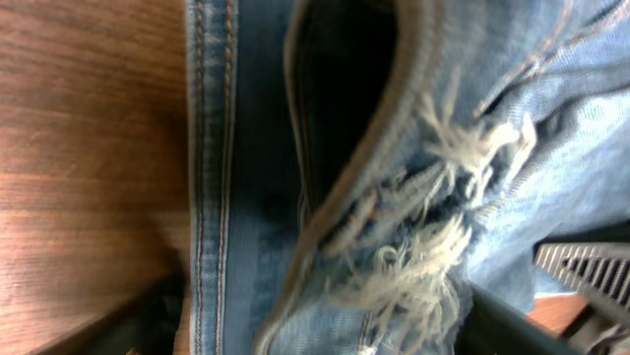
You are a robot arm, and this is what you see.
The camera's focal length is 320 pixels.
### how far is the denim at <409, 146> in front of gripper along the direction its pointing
1.1 in

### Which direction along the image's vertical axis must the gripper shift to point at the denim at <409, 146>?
Up

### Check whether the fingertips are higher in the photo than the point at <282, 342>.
Yes

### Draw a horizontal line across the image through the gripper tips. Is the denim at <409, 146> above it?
Yes

